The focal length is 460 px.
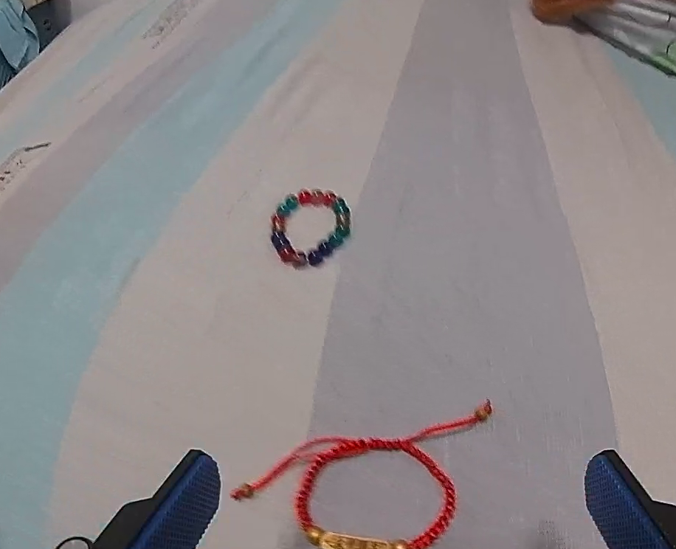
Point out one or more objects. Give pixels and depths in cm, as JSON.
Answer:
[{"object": "bed", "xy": [468, 144], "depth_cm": 36.8}]

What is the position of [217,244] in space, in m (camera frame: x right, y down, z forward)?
(-0.085, -0.022, 0.313)

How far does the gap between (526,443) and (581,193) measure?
0.210 meters

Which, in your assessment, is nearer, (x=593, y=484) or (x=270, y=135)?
(x=593, y=484)

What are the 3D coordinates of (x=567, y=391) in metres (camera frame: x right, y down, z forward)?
(0.115, 0.057, 0.201)

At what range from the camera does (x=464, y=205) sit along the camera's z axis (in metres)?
0.309

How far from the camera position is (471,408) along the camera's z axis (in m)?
0.204

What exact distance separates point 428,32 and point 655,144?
0.362 m

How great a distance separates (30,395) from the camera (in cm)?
24.6

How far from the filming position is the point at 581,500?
0.164 metres

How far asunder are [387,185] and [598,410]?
0.217 m

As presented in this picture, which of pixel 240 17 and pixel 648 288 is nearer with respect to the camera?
pixel 648 288

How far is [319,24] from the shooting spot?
2.130ft

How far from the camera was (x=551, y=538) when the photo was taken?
15.6 centimetres

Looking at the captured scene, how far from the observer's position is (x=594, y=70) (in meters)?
0.491

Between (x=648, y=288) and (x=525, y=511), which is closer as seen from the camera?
(x=525, y=511)

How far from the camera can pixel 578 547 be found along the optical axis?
150mm

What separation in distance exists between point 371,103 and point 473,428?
348mm
